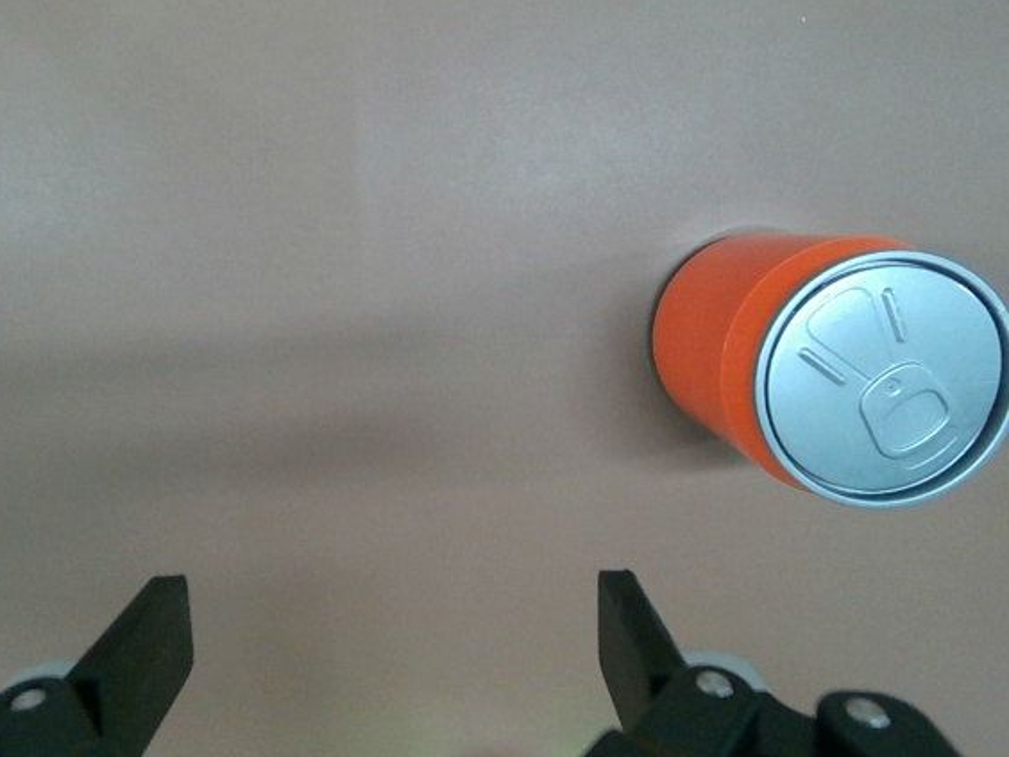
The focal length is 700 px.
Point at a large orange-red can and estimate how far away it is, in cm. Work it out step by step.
Location: (843, 358)
Endpoints: (825, 494), (837, 239)
Size in pixels = sqrt((837 - 825)**2 + (494 - 239)**2) = 255 px
True size ~ 16.6 cm
Depth = focal length * true size / size in pixels = 700 * 16.6 / 255 = 45.6 cm
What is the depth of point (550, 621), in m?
0.685
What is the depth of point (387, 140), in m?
0.617
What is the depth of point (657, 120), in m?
0.609
